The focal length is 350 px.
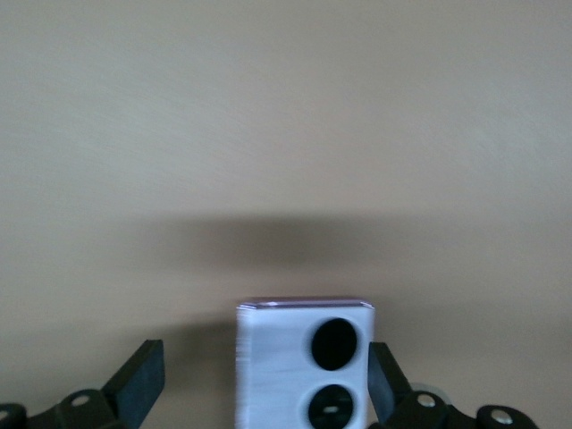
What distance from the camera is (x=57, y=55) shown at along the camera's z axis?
0.174m

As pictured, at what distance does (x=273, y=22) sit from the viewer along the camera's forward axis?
0.190 meters

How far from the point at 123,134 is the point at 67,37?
54mm

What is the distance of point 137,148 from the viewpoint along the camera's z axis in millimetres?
185

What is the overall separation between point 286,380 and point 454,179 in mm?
156

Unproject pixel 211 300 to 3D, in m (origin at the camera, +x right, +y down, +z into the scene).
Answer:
(-0.045, 0.048, 0.200)

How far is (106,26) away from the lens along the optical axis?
176 millimetres

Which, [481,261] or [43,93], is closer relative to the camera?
[43,93]

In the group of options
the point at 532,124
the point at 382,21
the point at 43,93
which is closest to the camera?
the point at 43,93

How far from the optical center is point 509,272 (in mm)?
230

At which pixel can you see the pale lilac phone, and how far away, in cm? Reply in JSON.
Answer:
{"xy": [305, 361], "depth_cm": 18.3}

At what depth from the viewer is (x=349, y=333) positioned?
0.187 m

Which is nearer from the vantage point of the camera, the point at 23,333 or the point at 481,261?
the point at 23,333

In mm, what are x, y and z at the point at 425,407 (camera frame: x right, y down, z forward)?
(40, 55, 100)

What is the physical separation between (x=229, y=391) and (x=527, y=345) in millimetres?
205

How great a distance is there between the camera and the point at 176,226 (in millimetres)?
193

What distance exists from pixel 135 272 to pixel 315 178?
0.375 ft

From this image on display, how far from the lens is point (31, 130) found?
0.578 ft
